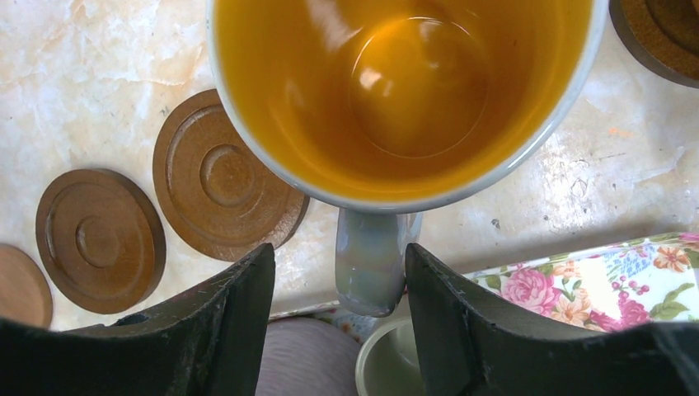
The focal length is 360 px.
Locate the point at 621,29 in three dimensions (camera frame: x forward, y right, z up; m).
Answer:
(0.169, 0.130, 0.082)

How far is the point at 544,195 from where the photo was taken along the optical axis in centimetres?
19.1

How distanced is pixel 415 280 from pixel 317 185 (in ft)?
0.208

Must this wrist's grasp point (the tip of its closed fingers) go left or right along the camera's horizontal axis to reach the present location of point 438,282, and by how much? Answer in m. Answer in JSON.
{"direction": "right", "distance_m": 0.029}

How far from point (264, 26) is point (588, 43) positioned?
0.262 feet

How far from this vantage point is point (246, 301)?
4.03 inches

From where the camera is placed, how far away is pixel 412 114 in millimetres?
177

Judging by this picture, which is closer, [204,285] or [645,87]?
[204,285]

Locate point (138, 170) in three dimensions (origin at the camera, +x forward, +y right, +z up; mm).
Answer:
(253, -151, 21)

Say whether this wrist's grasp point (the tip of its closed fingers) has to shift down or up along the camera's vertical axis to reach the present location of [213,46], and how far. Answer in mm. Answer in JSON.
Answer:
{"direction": "up", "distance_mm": 58}

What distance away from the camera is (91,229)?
264 mm

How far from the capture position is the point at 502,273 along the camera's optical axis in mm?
199

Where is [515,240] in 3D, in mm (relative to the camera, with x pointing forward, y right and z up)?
(198, 92, -22)

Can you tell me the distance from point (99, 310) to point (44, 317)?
65 mm

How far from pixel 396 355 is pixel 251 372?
113mm

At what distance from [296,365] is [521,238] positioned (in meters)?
0.140

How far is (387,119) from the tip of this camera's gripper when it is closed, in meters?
0.072

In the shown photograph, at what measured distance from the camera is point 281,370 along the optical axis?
185 mm

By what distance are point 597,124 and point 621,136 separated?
1.3 centimetres

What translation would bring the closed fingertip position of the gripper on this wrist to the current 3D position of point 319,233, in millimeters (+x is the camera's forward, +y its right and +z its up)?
(77, -15, -1)

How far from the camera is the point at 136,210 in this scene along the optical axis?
24.7 cm

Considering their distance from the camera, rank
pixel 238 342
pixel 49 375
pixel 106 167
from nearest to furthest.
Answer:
pixel 49 375 < pixel 238 342 < pixel 106 167

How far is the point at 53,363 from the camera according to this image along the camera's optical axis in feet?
0.129

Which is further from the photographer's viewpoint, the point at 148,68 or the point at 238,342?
the point at 148,68

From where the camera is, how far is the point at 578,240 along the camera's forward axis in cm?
19.0

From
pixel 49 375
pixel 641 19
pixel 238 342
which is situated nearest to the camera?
pixel 49 375

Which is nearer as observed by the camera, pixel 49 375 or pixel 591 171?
pixel 49 375
